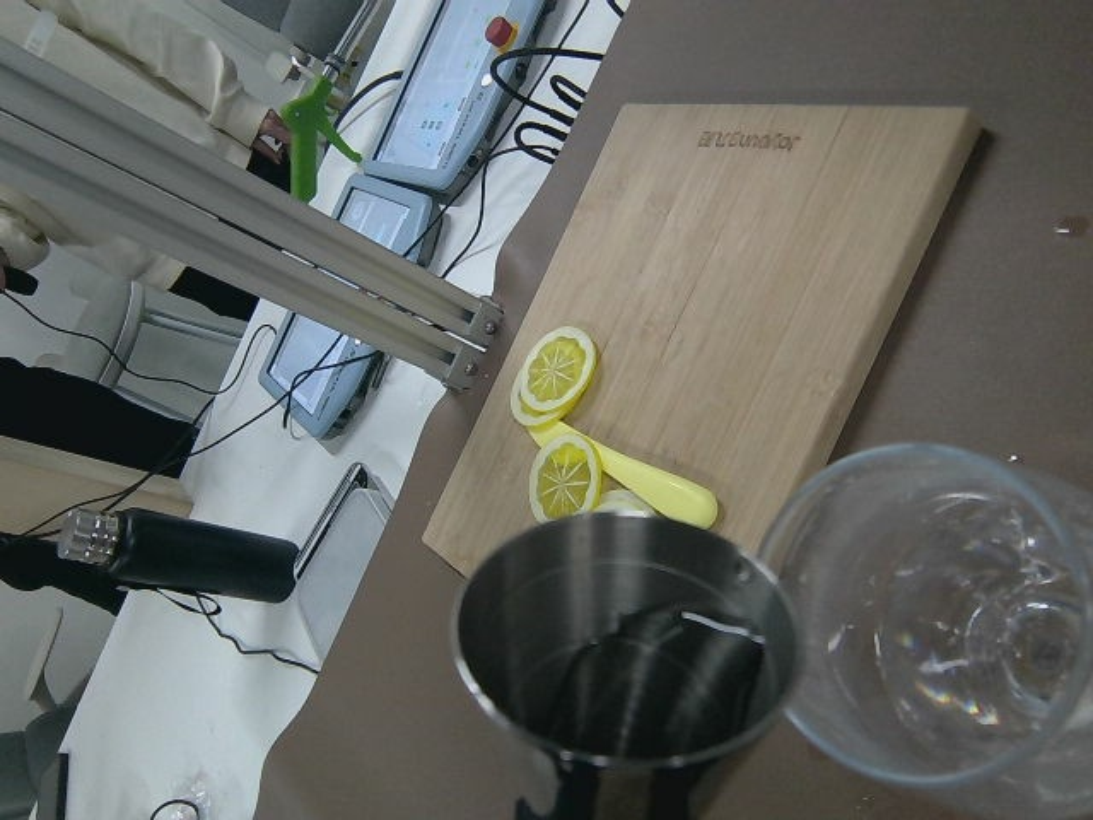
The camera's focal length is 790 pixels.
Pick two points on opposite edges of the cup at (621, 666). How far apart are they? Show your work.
True size ≈ 6.4 cm
Endpoints: (458, 666), (794, 666)
Size in pixels = 794 − 458 = 336 px
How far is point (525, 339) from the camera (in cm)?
53.2
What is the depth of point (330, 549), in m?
0.780
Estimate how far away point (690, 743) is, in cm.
17.1
